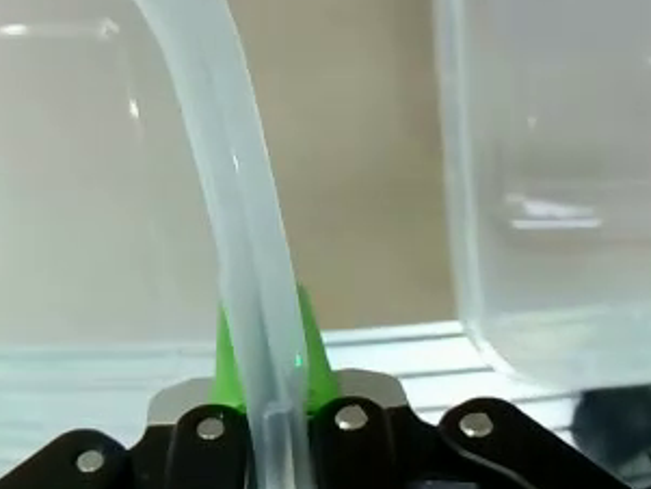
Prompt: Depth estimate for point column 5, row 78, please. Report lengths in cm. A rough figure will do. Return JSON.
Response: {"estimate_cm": 35}

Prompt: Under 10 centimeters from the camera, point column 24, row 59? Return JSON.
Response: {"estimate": false}

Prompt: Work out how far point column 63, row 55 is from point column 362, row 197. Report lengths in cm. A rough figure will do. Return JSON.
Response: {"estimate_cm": 16}

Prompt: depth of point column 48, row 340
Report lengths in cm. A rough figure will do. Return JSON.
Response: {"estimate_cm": 40}

